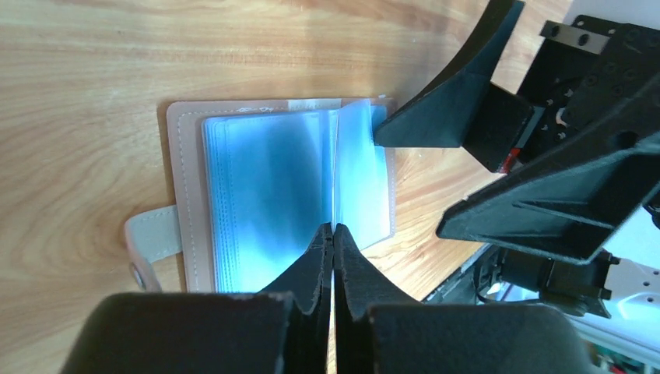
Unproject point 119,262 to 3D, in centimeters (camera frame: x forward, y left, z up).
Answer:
(12.9, 8.4, -2.8)

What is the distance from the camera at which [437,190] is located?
0.330m

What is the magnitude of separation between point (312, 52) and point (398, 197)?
14.0 cm

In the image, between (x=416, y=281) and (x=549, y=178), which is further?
(x=416, y=281)

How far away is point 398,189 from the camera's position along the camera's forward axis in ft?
0.896

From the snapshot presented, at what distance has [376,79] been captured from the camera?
223 mm

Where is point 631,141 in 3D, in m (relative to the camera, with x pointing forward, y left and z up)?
(0.133, -0.118, 0.020)

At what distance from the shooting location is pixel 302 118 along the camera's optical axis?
177 millimetres

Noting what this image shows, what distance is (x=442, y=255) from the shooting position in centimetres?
37.5

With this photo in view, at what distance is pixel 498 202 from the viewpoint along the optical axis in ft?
0.486

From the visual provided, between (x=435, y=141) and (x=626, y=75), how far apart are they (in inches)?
4.25

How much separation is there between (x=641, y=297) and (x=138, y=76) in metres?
0.531

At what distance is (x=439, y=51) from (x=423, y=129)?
9.0 cm

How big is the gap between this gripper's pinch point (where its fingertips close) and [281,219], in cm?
3.9

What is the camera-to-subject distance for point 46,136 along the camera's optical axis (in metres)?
0.105

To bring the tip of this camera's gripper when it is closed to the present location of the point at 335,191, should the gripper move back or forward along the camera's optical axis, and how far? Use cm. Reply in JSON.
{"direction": "forward", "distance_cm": 5.7}

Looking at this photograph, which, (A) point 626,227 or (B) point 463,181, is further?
(A) point 626,227

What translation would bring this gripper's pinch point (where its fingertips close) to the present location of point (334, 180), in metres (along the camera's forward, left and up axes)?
(0.054, 0.000, 0.023)

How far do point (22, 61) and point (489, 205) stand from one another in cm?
17.4

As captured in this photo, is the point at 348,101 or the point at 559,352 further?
the point at 348,101

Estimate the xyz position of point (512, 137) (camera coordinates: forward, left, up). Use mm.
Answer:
(214, -113, 34)

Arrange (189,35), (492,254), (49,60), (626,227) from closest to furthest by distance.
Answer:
(49,60) < (189,35) < (492,254) < (626,227)

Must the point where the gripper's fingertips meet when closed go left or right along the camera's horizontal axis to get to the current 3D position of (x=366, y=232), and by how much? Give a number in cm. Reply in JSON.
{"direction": "right", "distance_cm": 2.3}

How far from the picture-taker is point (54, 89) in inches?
4.11

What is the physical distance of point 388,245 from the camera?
282 mm

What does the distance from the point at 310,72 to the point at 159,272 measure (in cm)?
12.1

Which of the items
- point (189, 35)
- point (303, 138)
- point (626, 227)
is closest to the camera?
point (189, 35)
